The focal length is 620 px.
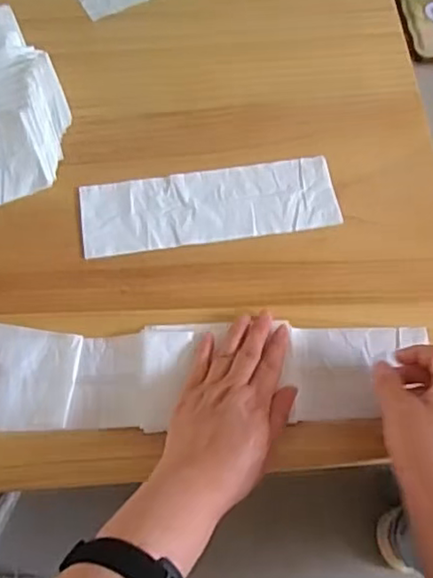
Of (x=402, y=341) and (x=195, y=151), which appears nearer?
(x=402, y=341)

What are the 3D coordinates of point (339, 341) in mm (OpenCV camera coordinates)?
(111, 46, 567)

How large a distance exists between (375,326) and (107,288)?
25.0 centimetres

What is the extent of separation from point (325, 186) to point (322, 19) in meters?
0.241

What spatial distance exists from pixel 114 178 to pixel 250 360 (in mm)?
246

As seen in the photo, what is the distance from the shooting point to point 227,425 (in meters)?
0.484

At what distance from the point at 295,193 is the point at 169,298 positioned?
0.168 meters

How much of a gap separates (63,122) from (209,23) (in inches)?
8.92

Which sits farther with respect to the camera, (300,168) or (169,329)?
(300,168)

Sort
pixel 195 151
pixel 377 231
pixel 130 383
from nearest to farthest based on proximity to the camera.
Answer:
pixel 130 383, pixel 377 231, pixel 195 151

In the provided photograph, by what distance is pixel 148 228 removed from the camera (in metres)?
0.605

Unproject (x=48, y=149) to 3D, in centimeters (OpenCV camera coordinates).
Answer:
(-17.1, -14.2, 62.2)

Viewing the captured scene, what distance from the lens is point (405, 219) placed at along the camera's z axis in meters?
0.618

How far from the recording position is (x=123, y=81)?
27.27 inches

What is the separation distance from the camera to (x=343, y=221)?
615 millimetres

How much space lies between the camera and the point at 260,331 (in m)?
0.554

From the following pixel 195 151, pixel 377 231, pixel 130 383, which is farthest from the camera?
pixel 195 151

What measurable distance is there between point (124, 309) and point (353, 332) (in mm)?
210

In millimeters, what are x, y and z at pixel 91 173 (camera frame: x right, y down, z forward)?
(-130, -120, 637)

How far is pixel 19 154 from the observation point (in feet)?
2.003

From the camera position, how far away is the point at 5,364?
0.555 meters

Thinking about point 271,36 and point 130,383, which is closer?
point 130,383

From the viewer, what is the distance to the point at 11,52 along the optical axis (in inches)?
24.78
